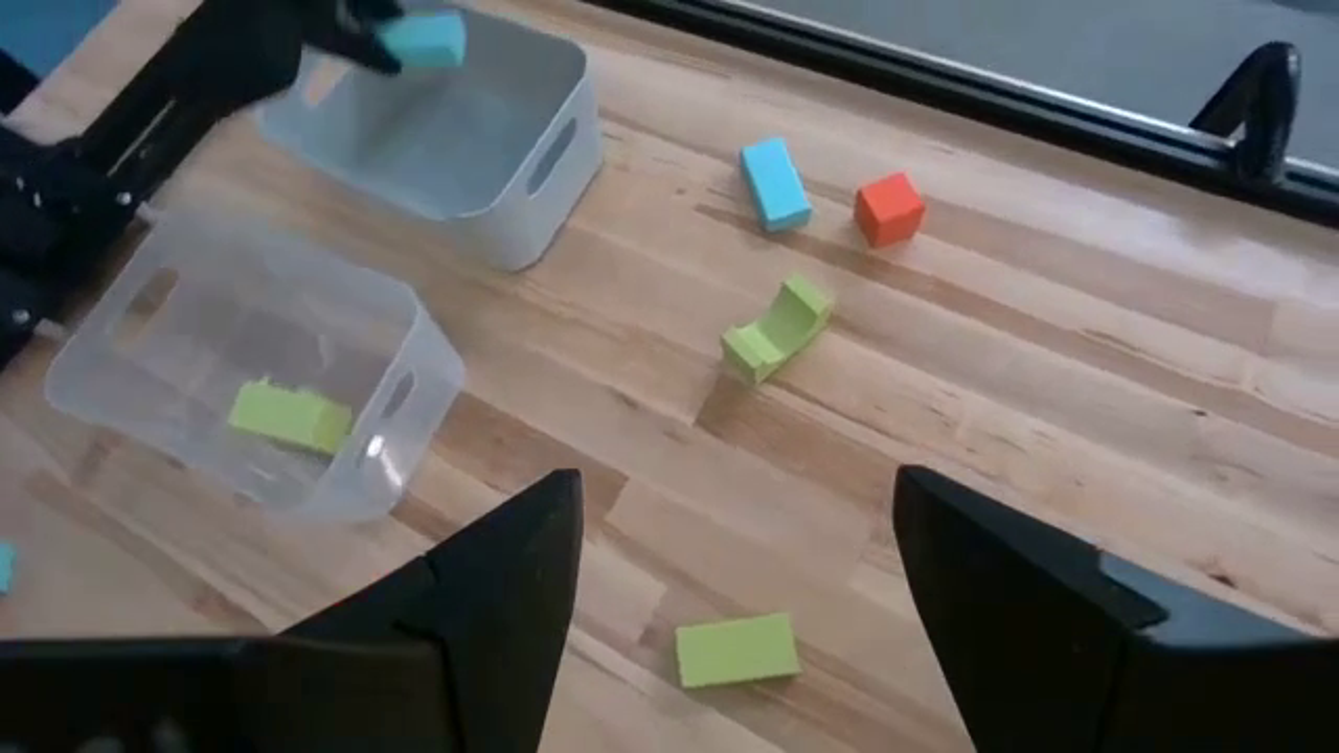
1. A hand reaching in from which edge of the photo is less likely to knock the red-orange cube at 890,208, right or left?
left
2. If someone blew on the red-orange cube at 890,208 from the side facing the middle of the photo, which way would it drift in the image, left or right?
right
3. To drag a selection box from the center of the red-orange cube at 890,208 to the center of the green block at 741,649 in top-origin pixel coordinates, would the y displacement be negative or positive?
positive
